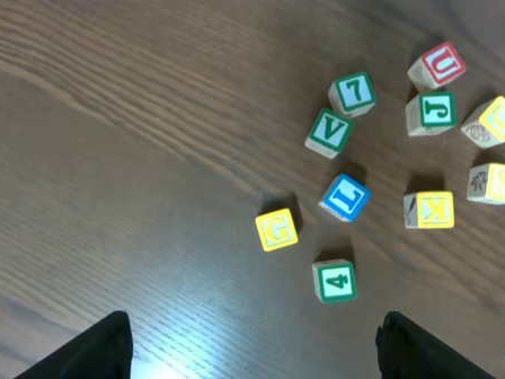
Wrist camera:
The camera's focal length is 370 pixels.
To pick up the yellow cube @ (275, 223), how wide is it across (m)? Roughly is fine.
0.03 m
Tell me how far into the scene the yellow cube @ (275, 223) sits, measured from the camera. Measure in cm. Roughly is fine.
31 cm
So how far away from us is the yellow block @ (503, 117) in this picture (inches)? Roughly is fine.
12 in
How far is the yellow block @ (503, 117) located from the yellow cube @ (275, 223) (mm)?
214 mm
